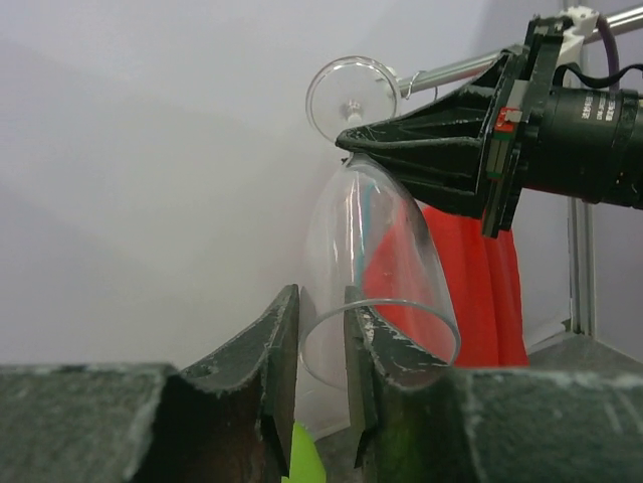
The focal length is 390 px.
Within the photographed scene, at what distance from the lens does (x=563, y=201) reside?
2.512ft

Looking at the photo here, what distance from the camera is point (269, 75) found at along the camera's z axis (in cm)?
54.7

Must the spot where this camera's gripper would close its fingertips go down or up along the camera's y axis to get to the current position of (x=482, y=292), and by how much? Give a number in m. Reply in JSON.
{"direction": "down", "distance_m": 0.051}

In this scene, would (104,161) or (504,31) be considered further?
(504,31)

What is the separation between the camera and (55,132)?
0.493 metres

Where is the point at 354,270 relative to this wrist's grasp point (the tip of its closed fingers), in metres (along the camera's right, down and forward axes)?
(0.013, -0.008, 0.002)

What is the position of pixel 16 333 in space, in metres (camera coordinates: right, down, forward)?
(-0.432, 0.129, 0.538)

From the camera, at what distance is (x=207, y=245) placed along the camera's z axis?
1.882 feet

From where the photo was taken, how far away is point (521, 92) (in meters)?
0.193

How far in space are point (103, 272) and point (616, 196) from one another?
58.2 centimetres

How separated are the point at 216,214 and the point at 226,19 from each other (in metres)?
0.262

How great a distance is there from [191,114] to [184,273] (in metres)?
0.225

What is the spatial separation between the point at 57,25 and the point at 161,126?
6.19 inches

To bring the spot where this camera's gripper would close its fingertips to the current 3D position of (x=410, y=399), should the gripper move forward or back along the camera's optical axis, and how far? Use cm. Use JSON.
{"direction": "back", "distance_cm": 10.6}

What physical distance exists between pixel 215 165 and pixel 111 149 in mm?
135

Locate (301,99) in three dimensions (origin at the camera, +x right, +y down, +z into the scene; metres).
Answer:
(-0.037, -0.205, 0.567)

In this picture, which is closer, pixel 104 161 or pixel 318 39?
pixel 104 161

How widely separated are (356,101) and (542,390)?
263 mm

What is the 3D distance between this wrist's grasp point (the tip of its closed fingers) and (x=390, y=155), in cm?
10.0

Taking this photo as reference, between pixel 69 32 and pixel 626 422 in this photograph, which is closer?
pixel 626 422

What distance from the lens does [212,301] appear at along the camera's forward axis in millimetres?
593

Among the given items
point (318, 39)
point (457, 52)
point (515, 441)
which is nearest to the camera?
point (515, 441)

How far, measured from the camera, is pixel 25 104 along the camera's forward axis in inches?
18.81

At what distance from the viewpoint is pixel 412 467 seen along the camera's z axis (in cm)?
5.3

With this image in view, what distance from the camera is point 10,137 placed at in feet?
1.581

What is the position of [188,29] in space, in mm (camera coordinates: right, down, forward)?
(-181, -274, 505)

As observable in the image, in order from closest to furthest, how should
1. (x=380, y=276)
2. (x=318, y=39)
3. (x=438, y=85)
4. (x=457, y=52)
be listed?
(x=380, y=276)
(x=438, y=85)
(x=318, y=39)
(x=457, y=52)
